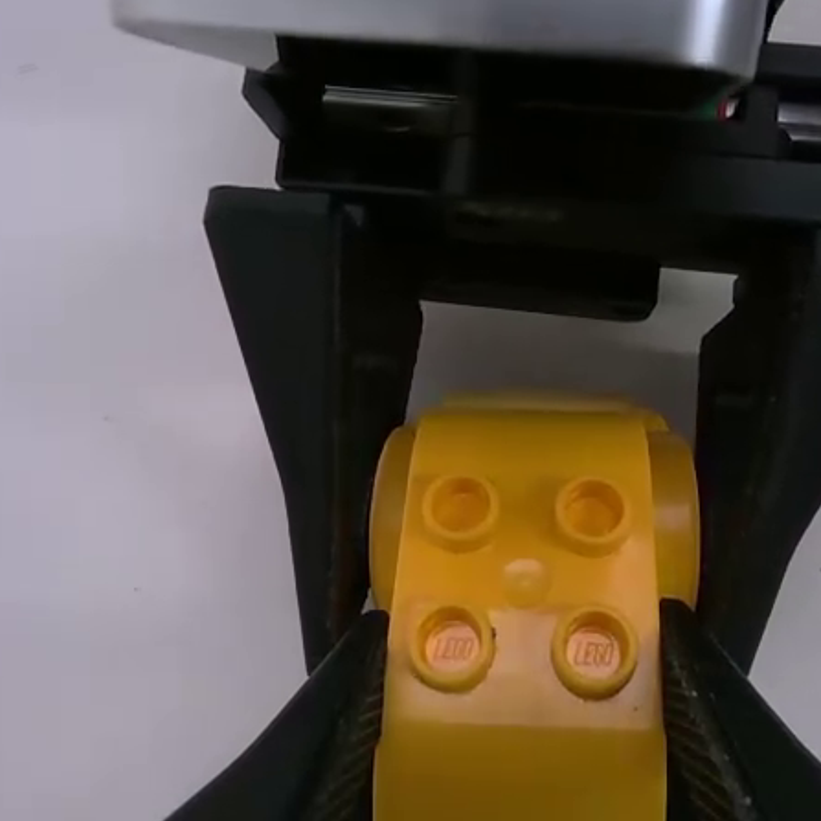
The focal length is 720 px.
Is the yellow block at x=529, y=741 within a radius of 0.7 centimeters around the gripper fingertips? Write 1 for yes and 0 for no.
0
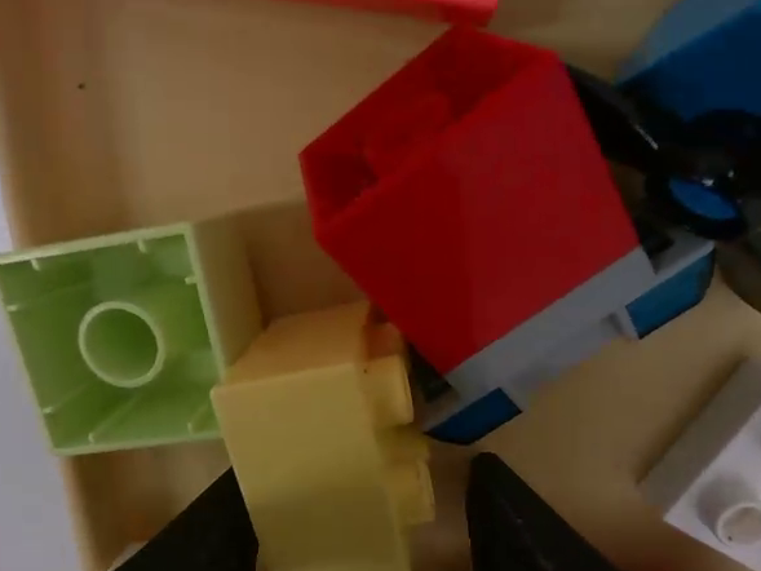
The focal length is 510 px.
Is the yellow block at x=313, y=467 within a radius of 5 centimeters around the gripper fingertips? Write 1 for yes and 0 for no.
1
